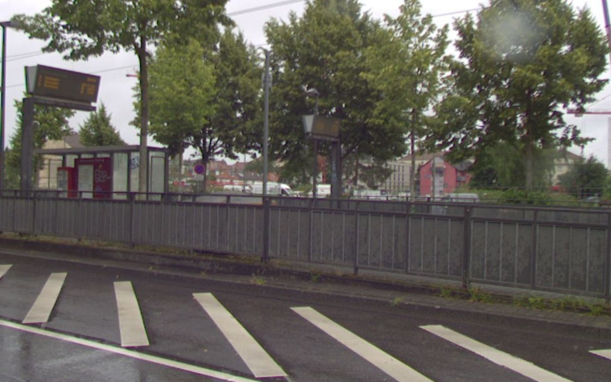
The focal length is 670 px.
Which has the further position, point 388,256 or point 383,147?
point 383,147

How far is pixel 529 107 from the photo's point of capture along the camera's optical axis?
31172 millimetres

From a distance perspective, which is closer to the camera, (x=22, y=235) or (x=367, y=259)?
(x=367, y=259)

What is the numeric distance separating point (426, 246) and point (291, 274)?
72.7 inches

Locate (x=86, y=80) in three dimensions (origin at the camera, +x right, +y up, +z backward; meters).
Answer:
(-4.77, 2.34, -13.99)

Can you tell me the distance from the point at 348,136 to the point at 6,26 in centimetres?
2234

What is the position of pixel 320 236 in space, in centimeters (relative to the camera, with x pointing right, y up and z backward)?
(18, -58, -891)

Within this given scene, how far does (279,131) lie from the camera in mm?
35661

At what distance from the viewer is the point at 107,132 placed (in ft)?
153

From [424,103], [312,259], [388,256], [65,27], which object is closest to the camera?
[388,256]

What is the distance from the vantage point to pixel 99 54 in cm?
1217

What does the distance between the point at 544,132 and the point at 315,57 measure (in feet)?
36.7

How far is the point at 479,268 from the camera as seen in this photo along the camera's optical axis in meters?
7.80

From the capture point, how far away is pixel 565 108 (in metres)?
31.3

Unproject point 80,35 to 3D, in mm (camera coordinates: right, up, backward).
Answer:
(-4072, 2742, -11585)

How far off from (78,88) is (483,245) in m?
9.57

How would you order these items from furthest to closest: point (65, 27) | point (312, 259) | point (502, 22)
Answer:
point (502, 22), point (65, 27), point (312, 259)

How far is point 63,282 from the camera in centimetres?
971

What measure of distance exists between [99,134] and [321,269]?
41799 millimetres

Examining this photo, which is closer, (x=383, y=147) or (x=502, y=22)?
(x=502, y=22)

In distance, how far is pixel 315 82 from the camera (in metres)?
34.9

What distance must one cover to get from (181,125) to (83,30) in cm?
1399

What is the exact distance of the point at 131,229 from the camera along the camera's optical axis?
35.9 ft
